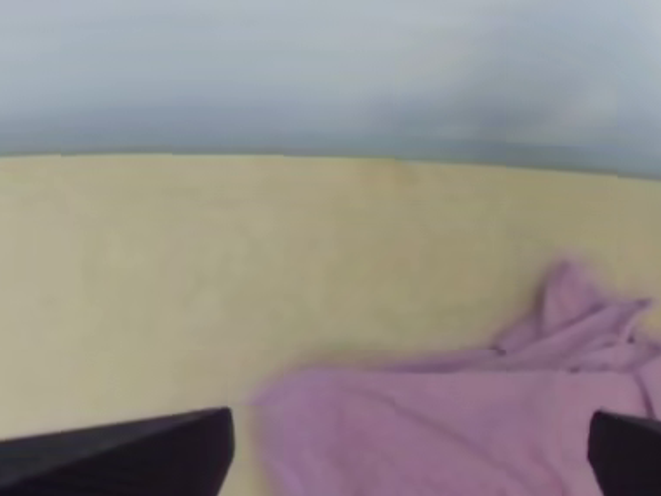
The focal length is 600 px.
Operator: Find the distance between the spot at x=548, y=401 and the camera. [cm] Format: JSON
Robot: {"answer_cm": 36.7}
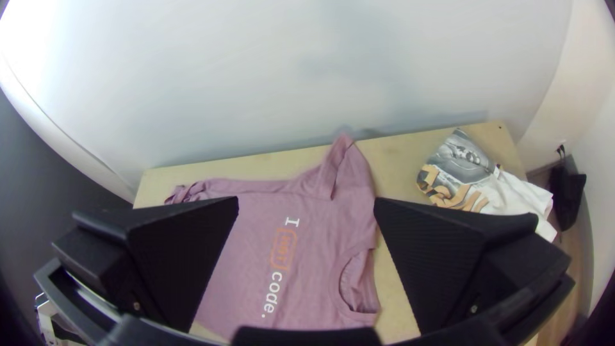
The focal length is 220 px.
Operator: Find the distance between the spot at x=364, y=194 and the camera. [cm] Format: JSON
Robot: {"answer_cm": 41.5}
